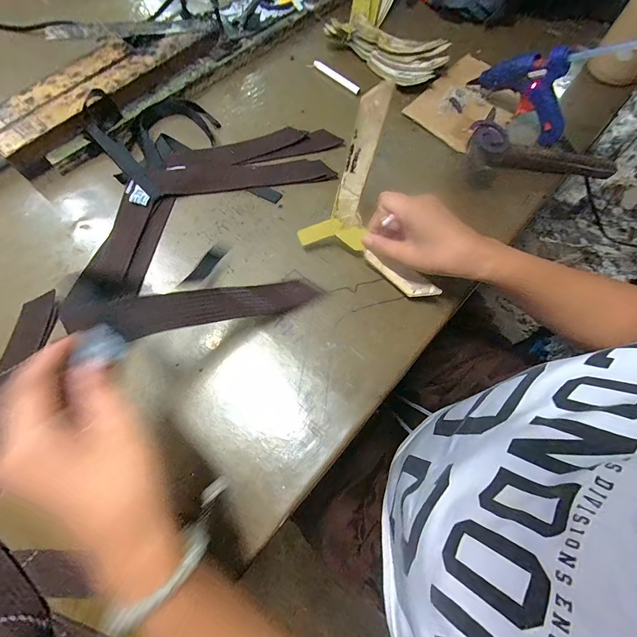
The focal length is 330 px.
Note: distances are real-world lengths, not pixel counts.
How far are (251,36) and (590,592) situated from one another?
2.199 ft

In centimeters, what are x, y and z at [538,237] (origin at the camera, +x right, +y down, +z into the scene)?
(40.2, -14.8, 60.9)

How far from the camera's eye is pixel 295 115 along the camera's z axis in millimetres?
469

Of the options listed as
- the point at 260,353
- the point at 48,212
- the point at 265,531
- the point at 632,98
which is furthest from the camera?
the point at 632,98

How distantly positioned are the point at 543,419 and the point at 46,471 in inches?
11.57

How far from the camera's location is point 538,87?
421 millimetres

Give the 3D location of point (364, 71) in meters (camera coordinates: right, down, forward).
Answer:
(0.070, -0.378, 0.511)

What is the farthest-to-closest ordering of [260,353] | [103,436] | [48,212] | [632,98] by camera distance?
[632,98], [48,212], [260,353], [103,436]

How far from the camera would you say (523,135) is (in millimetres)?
447

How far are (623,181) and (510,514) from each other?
512 mm

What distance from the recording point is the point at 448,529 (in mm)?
210

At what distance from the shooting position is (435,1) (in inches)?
21.35

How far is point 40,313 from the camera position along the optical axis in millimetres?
350

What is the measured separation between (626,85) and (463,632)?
72.3cm

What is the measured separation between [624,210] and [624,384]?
419 mm

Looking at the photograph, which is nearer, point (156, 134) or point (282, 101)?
point (156, 134)

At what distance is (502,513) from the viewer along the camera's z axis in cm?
19.4

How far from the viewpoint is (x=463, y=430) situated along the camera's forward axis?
0.966ft

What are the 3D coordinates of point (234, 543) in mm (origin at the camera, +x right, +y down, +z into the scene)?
(-70, 189, 280)

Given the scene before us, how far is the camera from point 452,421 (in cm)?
33.5

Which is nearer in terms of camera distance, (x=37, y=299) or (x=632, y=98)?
(x=37, y=299)

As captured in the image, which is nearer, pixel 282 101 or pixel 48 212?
pixel 48 212

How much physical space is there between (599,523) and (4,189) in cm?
62.7
